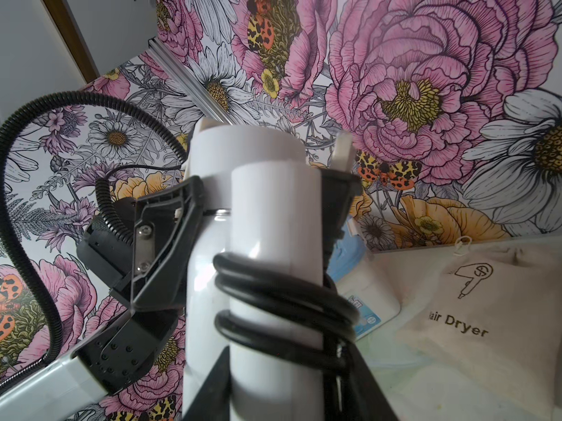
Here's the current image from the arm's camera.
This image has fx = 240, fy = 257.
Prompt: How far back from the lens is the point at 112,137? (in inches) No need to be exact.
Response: about 25 in

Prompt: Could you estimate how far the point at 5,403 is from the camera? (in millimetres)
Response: about 227 mm

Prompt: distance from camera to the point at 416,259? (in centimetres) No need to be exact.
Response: about 57 cm

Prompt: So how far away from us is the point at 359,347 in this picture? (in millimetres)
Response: about 504 mm

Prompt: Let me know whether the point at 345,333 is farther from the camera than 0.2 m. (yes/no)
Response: no

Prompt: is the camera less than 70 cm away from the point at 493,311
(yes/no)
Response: yes

